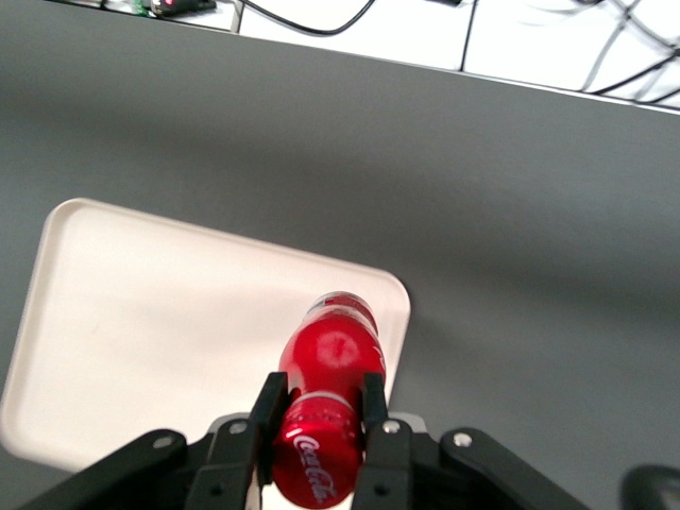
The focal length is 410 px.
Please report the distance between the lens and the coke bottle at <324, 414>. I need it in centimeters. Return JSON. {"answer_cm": 11.6}
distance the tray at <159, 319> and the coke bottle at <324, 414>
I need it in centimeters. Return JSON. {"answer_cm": 33.6}
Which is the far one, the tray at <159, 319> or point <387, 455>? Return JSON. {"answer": "tray at <159, 319>"}
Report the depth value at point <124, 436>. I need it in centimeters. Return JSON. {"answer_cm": 40.1}
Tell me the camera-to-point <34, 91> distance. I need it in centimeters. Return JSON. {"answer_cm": 41.5}
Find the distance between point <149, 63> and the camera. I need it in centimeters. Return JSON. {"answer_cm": 41.1}
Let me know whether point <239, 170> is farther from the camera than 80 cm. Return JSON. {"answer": false}
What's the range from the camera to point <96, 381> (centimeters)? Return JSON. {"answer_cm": 40.4}
